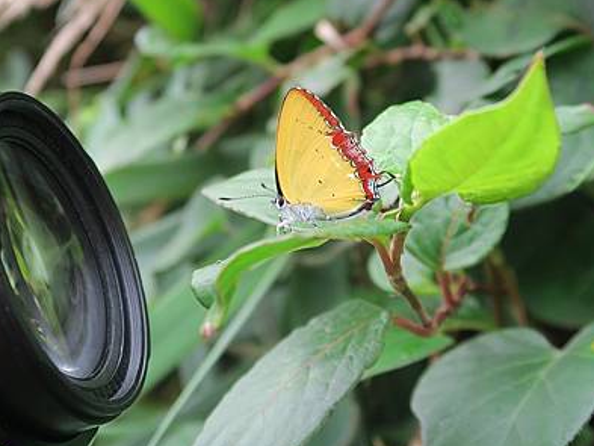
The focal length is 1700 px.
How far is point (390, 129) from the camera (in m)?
0.304
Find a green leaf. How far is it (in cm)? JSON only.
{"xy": [265, 210], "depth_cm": 31.2}
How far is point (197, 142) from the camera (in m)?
0.494
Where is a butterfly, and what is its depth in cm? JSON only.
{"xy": [319, 164], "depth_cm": 31.1}
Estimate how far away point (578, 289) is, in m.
0.407
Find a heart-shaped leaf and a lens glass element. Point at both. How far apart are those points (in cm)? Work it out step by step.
Heart-shaped leaf: pixel (491, 147), depth ≈ 28.3 cm
Lens glass element: pixel (44, 257), depth ≈ 35.5 cm
Gap in the image plane ≈ 8.6 cm
Depth gap = 35.5 - 28.3 = 7.2 cm
Total distance = √(gap in the image plane² + depth gap²) = √(8.6² + 7.2²) = 11.2 cm
